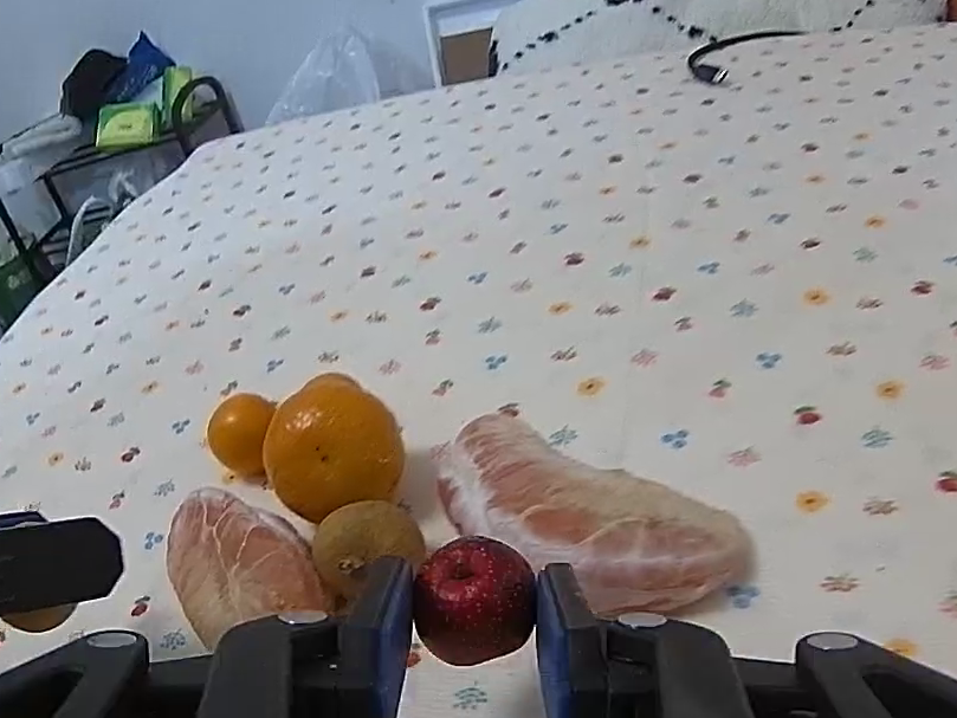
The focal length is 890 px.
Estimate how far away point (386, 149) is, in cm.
48.3
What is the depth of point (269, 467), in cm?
24.1
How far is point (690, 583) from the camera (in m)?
0.19
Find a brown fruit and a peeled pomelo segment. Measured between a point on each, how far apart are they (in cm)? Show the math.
Brown fruit: at (367, 530), depth ≈ 21.4 cm
Peeled pomelo segment: at (635, 541), depth ≈ 19.5 cm
Offset across the image ≈ 6.3 cm
Depth offset = 21.4 - 19.5 = 1.9 cm
Distance = sqrt(offset across the image^2 + depth offset^2) = sqrt(6.3^2 + 1.9^2) = 6.6 cm
